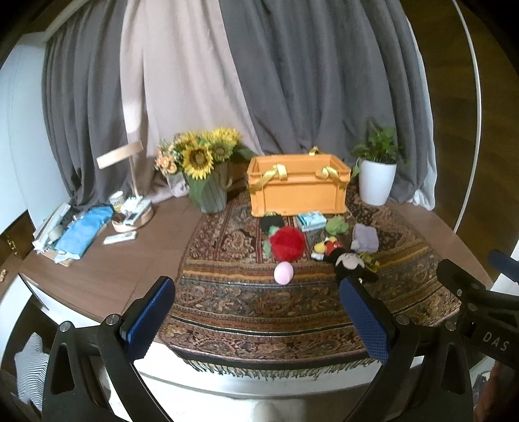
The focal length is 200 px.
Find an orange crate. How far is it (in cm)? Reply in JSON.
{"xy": [297, 187], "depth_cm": 54.3}
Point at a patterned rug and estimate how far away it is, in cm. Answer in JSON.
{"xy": [292, 305], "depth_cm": 33.3}
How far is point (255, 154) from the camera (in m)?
0.687
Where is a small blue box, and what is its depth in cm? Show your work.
Location: (310, 221)
Endpoints: (296, 224), (326, 218)
Span in the image = √((326 − 296)² + (224 − 218)²) = 31 px
Real span ≈ 8.4 cm
Depth = focal length × real span ÷ span in the image = 200 × 8.4 ÷ 31 = 54.2 cm
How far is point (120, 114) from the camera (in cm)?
60.3
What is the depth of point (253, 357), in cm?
25.4
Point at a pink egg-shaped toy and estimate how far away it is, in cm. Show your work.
Location: (284, 273)
Endpoints: (273, 273), (293, 273)
Span in the image = 293 − 273 = 20 px
Real span ≈ 3.8 cm
Depth = focal length × real span ÷ span in the image = 200 × 3.8 ÷ 20 = 38.0 cm
